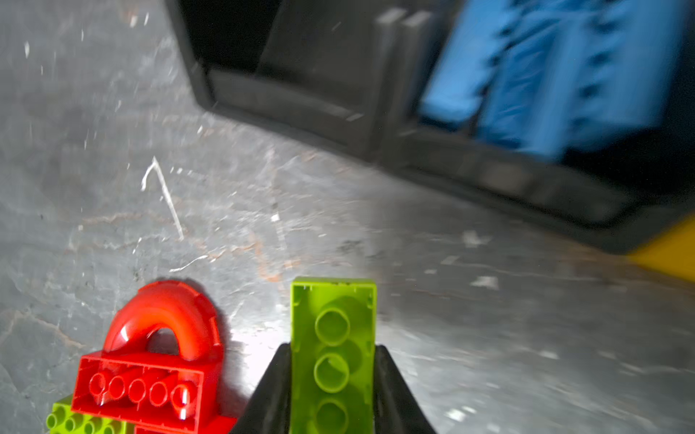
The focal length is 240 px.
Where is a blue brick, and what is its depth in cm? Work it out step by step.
Pixel: (464, 69)
Endpoints: (444, 47), (494, 69)
Span in the image = √((494 − 444)² + (69 − 47)²) = 55 px
True span ≈ 2.7 cm
Depth = focal length × true span / span in the image = 240 × 2.7 / 55 = 11.8 cm
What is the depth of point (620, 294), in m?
0.130
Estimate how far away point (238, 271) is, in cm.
17.4
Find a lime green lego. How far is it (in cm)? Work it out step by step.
Pixel: (334, 305)
Endpoints: (292, 355), (374, 356)
Span in the image = √((374 − 292)² + (356 − 355)²) = 82 px
True span ≈ 2.8 cm
Depth = focal length × true span / span in the image = 240 × 2.8 / 82 = 8.2 cm
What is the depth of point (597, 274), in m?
0.133
